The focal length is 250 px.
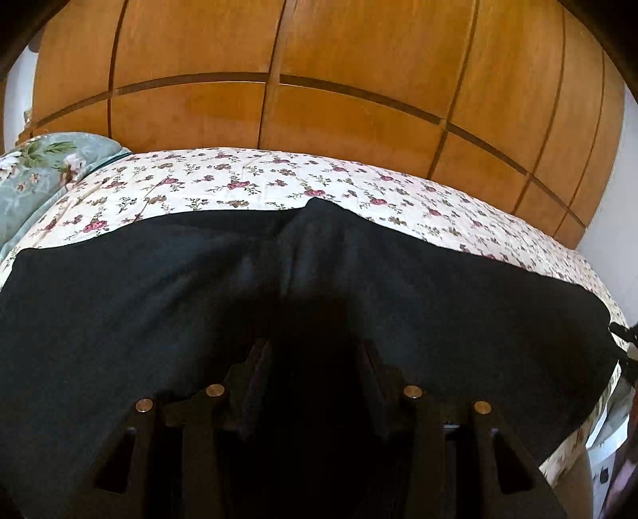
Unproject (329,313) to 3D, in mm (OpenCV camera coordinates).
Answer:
(9, 22, 143)

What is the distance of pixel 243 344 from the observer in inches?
4.74

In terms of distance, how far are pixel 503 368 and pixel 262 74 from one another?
22.11 inches

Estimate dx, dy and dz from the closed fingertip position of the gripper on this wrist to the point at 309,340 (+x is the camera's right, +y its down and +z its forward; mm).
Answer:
(-2, 0, -1)

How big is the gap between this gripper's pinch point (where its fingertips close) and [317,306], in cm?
2.3

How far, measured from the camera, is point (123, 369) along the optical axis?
0.089 m

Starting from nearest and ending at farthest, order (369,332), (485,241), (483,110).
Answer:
1. (369,332)
2. (485,241)
3. (483,110)

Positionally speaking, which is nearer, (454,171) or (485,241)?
(485,241)

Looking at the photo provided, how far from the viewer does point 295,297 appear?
146mm

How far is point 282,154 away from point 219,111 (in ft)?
0.563

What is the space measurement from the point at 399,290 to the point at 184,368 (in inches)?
5.65

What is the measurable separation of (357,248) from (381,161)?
41.2 cm

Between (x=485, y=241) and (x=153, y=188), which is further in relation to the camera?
(x=485, y=241)

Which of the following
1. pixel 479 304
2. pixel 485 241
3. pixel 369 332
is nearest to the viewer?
pixel 369 332

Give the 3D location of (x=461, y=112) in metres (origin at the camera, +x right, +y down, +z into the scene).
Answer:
(0.347, -0.386, 0.405)

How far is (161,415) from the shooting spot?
0.061m

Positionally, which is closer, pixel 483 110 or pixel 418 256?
pixel 418 256

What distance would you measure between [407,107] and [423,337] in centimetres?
50.0

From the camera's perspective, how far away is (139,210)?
212 millimetres

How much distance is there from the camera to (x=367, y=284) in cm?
16.3

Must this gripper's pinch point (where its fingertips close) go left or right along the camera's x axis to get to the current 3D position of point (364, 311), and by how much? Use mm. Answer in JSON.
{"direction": "right", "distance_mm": 31}

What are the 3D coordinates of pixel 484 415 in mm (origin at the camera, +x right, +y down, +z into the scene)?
(55, 45, 55)

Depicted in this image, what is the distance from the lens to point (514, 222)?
48.3cm

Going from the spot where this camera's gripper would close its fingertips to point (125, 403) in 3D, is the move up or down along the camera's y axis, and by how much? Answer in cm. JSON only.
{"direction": "down", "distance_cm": 2.5}

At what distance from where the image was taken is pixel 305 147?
0.467m

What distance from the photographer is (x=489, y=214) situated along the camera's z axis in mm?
438

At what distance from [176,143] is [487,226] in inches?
25.58
